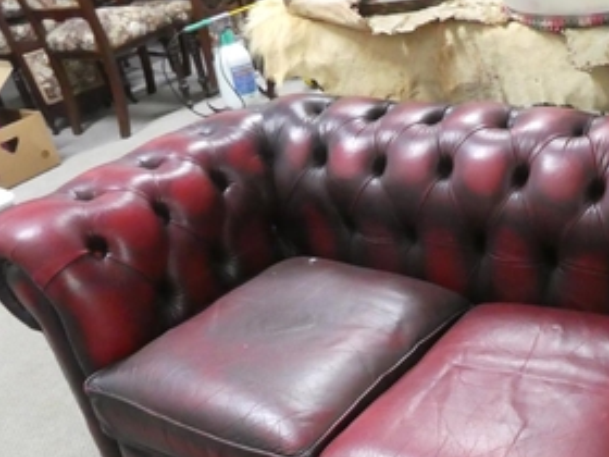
<question>The cardboard box and the tufted backrest: which one is nearer to the camera?</question>
<answer>The tufted backrest</answer>
<question>is pixel (303, 51) more distant from the lens than pixel (405, 188)
(Y/N)</question>
<answer>Y</answer>
<question>At what distance from the camera does the leather seat cushion near (272, 371) appear?</question>
<answer>1.93 m</answer>
<question>Measure how far the cardboard box near (3, 142) and the leather seat cushion near (272, 371) are from each other.</question>
<answer>2.36 m</answer>
<question>How far apart, point to point, are the tufted backrest near (412, 205) and the chesterfield settee near (492, 362)?</question>
<answer>0.39 m</answer>
<question>Estimate depth: the chesterfield settee.</question>
<answer>1.89 m</answer>
<question>Taking depth into account, what's the distance between pixel (405, 188) and pixel (303, 51)?</question>
<answer>0.68 m</answer>
